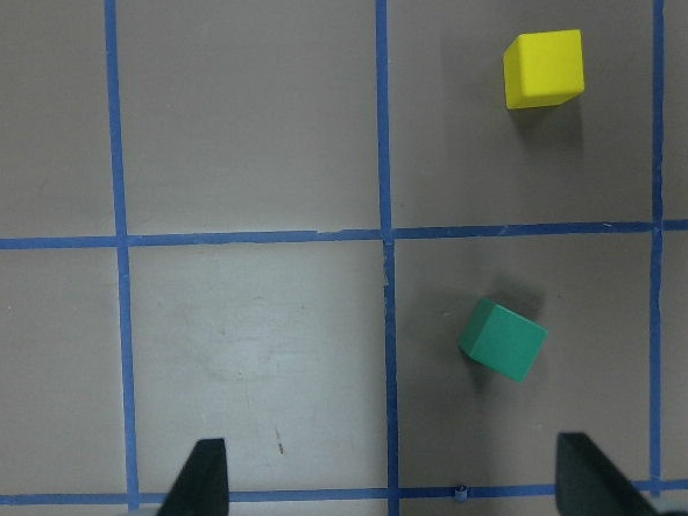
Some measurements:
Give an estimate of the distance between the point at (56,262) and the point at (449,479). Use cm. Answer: The real-world distance between the point at (56,262) and the point at (449,479) is approximately 40.9 cm.
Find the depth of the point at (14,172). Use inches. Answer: The point at (14,172) has a depth from the camera of 18.9 in.
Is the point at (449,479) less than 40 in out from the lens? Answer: yes
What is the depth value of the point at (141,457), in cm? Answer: Along the camera's viewing axis, the point at (141,457) is 49.8 cm out.
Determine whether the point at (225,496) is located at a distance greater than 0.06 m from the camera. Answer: yes
